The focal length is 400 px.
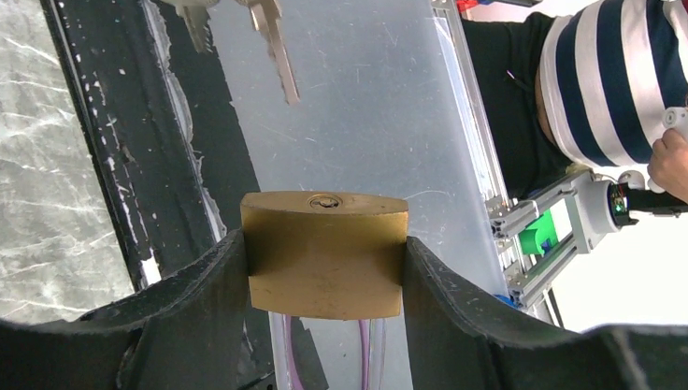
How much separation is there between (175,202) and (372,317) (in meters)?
0.25

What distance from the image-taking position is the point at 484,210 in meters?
0.64

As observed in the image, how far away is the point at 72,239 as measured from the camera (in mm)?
287

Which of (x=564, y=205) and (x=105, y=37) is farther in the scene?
(x=564, y=205)

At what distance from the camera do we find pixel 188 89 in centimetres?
35.2

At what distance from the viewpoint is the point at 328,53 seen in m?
0.47

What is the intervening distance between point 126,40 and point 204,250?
18.3 centimetres

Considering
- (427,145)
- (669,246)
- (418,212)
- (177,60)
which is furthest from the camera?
(669,246)

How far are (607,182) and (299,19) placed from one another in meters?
0.69

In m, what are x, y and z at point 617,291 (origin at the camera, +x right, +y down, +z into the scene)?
(1.498, 0.528, 2.173)

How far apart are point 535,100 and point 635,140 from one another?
22.0 cm

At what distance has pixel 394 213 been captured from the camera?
131mm

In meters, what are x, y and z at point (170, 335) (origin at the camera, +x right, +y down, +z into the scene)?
(-0.031, 0.025, 0.072)

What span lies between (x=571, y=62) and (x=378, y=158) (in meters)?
0.56

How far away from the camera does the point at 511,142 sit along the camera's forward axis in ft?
2.95

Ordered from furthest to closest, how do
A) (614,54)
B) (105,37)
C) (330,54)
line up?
1. (614,54)
2. (330,54)
3. (105,37)

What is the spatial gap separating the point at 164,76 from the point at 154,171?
8.3 centimetres

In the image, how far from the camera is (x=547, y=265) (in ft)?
2.38

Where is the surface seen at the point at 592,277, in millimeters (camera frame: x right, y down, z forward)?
(1410, 468, 2258)

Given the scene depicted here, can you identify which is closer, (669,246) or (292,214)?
(292,214)

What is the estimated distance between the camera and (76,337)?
0.157 feet

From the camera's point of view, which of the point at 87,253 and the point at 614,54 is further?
the point at 614,54

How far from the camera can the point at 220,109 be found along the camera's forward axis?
14.52 inches
